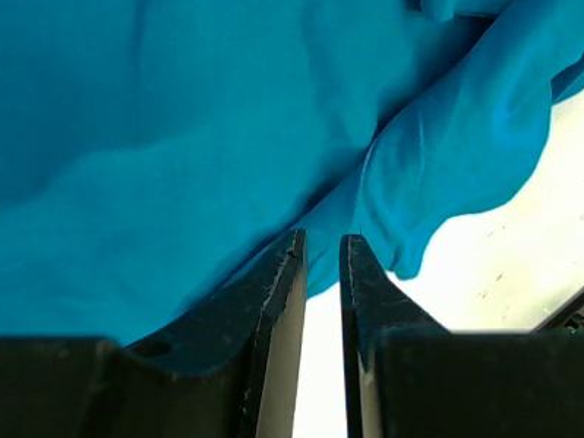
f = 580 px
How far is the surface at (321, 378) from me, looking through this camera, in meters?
0.313 m.
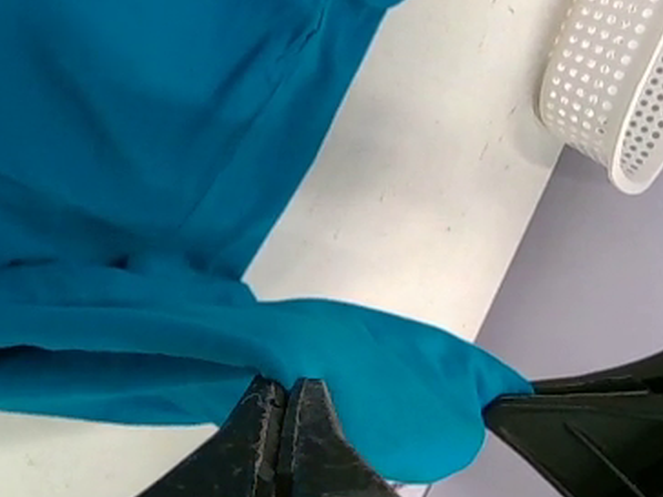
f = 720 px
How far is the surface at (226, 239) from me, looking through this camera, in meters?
0.362 m.
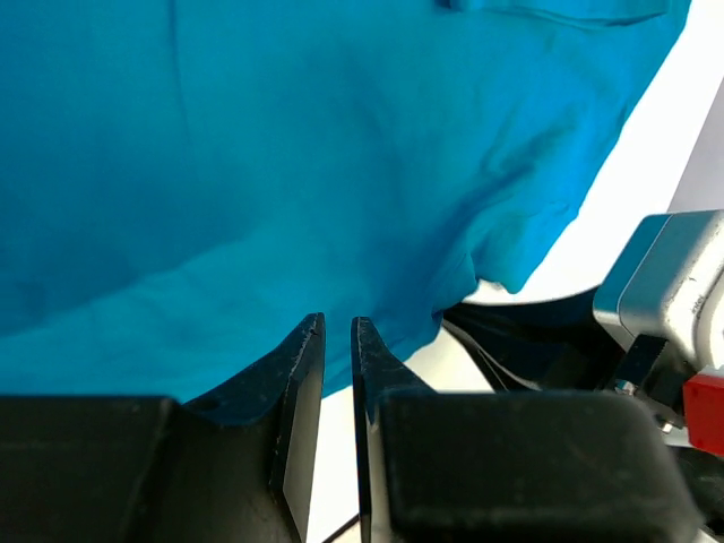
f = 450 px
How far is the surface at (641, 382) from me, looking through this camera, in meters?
0.119 m.
